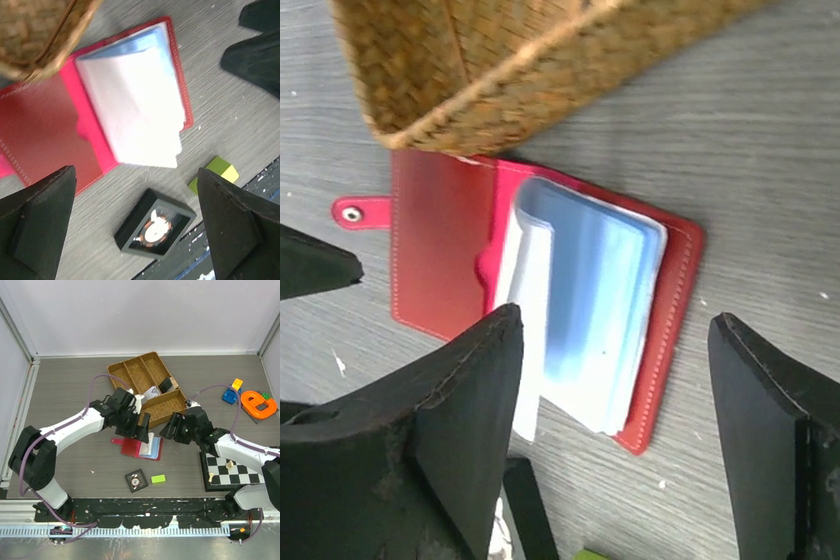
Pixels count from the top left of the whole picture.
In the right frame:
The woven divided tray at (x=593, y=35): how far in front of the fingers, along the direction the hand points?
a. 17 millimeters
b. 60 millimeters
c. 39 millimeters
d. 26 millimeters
b
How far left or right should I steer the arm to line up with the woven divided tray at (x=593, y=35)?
6 millimeters to the left
